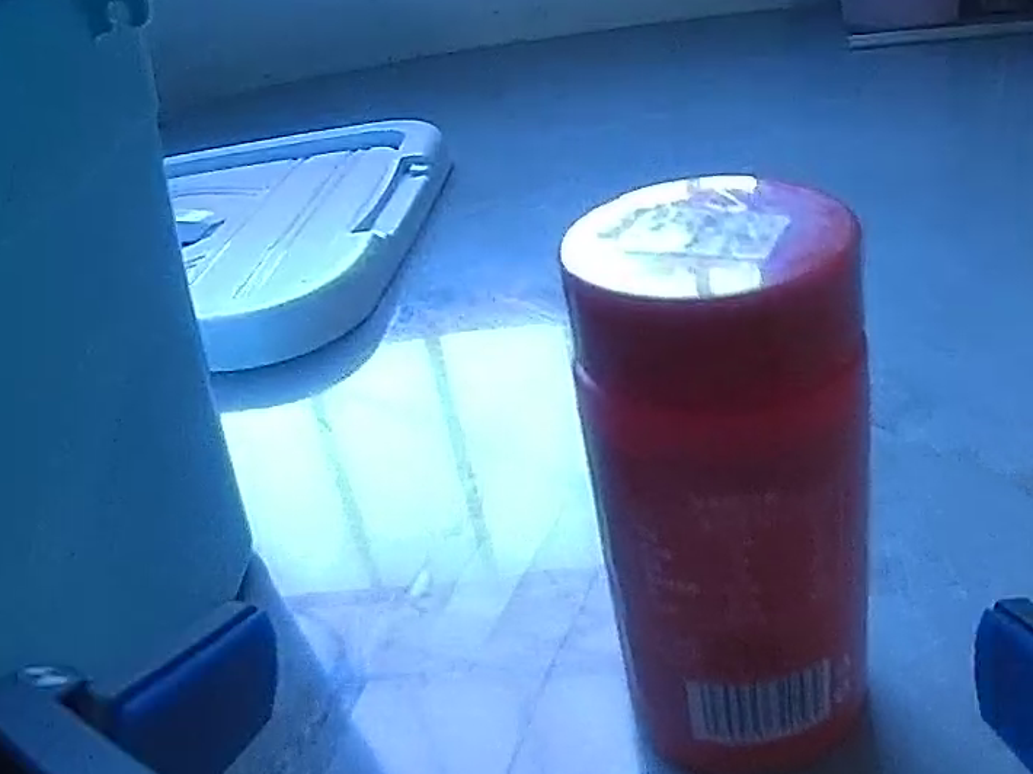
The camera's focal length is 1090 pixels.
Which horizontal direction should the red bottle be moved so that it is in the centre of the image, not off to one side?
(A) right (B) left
(B) left
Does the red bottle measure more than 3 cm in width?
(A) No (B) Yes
(B) Yes
